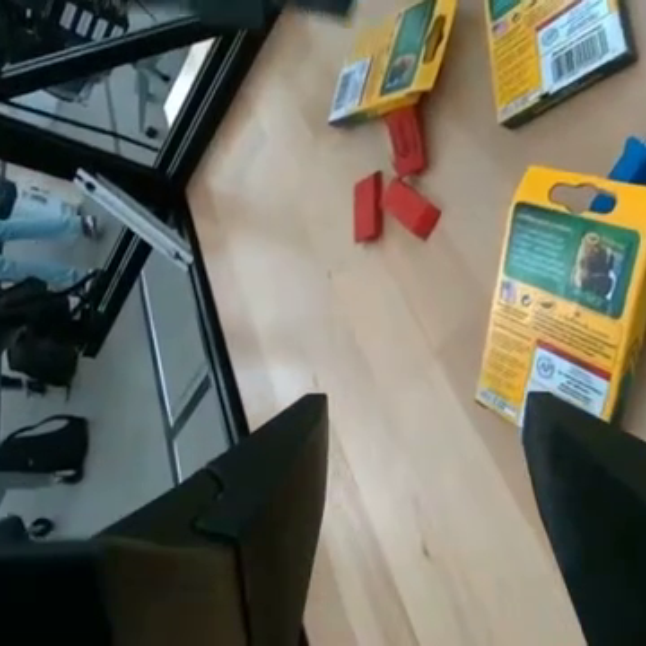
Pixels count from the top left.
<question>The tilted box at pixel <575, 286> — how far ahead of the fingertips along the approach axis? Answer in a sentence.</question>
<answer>Only counting the approach direction, the tilted box at pixel <575, 286> is forward of the fingertip plane by 129 mm.</answer>
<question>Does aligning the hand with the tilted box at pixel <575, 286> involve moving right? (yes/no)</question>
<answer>yes</answer>
